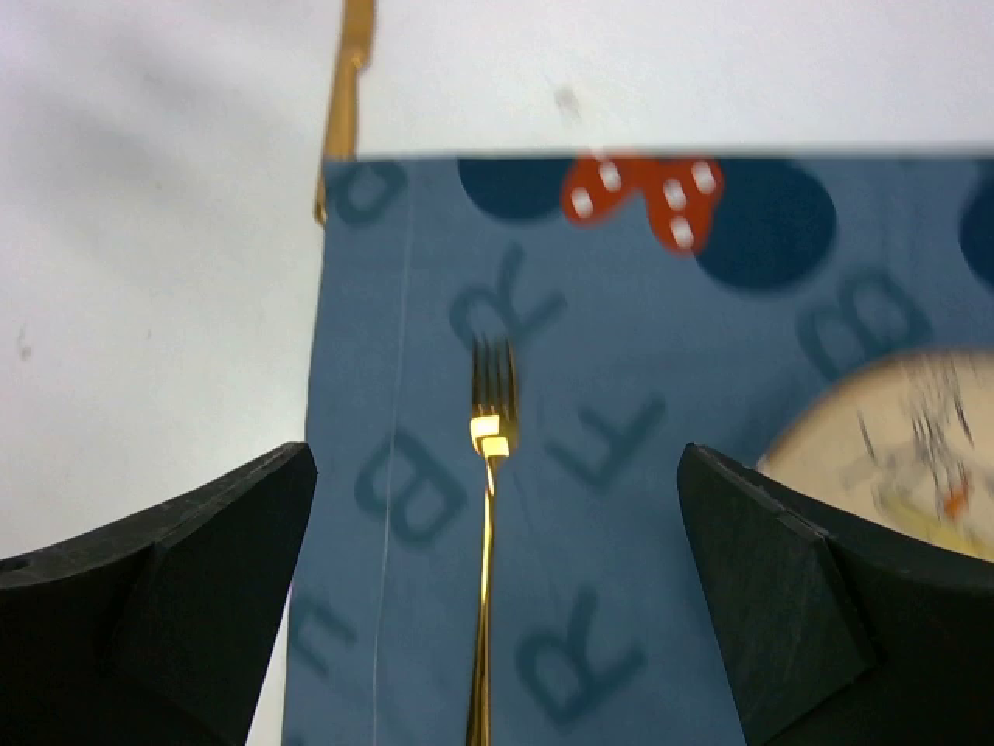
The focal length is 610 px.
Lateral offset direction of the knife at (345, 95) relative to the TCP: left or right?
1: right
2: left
2
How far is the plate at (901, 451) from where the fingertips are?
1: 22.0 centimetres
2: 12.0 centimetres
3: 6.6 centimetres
1
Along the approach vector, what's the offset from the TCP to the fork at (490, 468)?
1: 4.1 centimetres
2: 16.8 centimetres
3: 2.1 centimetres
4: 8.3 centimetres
4
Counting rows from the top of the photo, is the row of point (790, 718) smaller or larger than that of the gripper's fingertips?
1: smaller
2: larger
2
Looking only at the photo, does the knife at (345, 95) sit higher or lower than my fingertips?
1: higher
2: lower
1
